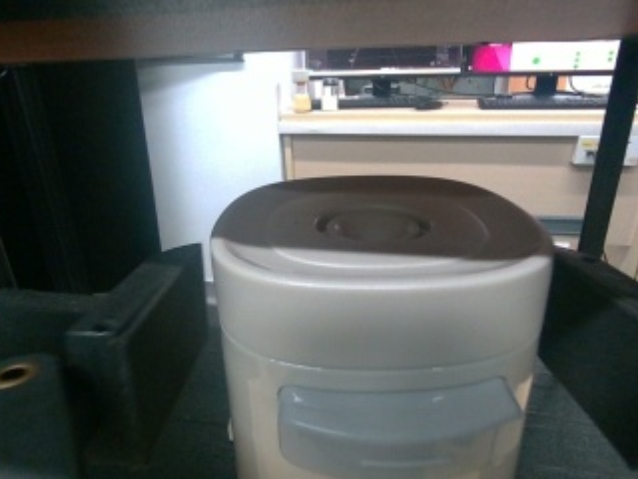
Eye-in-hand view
Distance of the surface at (419, 92) from the lens?
A) 1.54 m
B) 0.63 m
C) 2.40 m
D) 0.98 m
-> A)
Find the distance between the surface at (222, 124) and the camera.
A) 1.46 m
B) 0.71 m
-> A)
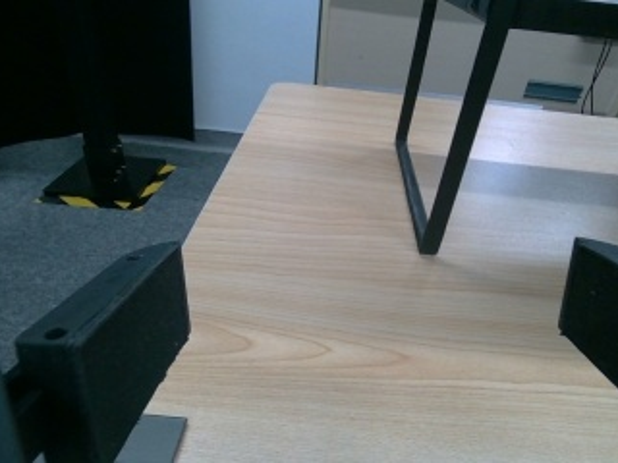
Distance of the surface at (6, 213) from the lens?
A) 1.48 m
B) 2.69 m
-> A)
Find the distance between the surface at (190, 51) and the camera.
A) 0.82 m
B) 1.54 m
-> B)
